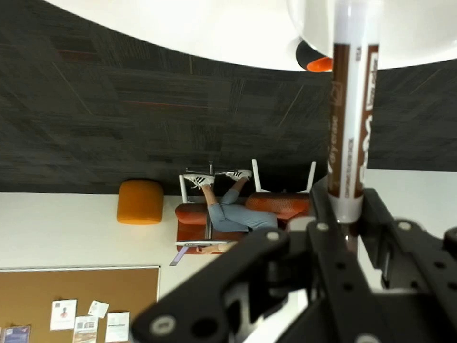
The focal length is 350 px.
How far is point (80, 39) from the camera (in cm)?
142.4
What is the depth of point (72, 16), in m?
1.289
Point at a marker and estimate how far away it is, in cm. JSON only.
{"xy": [357, 131], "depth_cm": 13.3}
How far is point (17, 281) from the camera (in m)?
3.494
